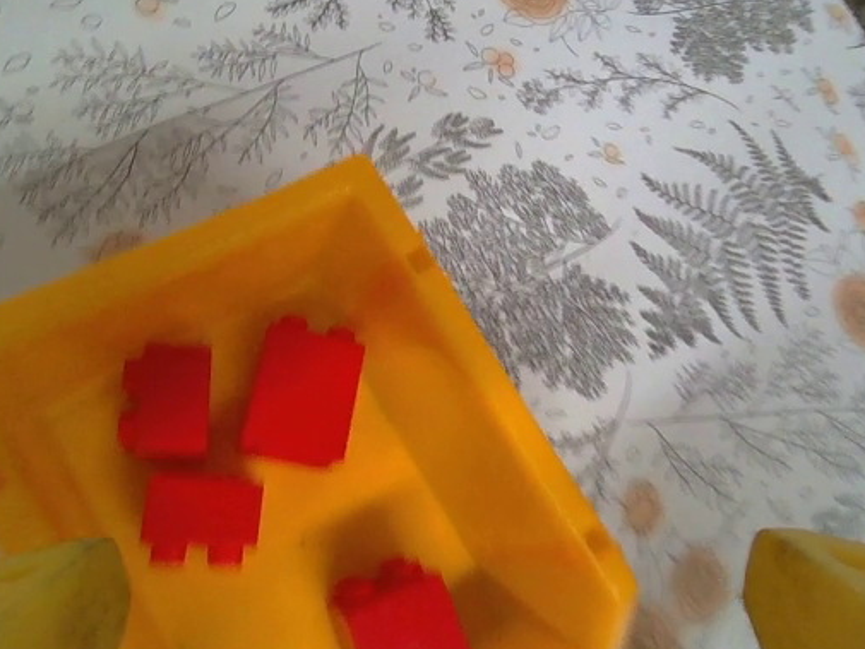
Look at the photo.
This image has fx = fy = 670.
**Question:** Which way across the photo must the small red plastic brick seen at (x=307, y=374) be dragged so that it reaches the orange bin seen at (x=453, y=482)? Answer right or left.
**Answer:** Right.

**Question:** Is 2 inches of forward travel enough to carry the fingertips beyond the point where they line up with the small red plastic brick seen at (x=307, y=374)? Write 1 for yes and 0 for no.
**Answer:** 0

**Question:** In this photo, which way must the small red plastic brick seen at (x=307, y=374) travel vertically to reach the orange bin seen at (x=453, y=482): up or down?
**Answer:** Down.

